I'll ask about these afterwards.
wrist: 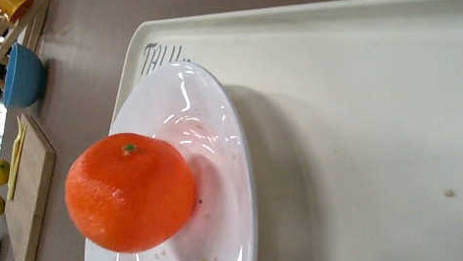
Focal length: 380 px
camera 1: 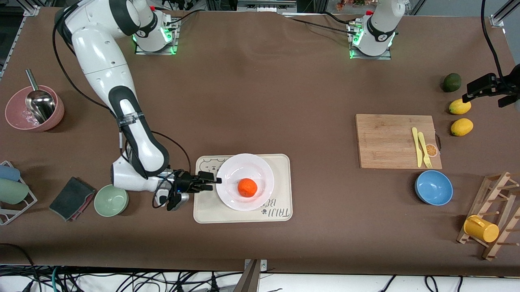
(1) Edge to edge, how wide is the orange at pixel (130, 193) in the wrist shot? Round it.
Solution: 7 cm.
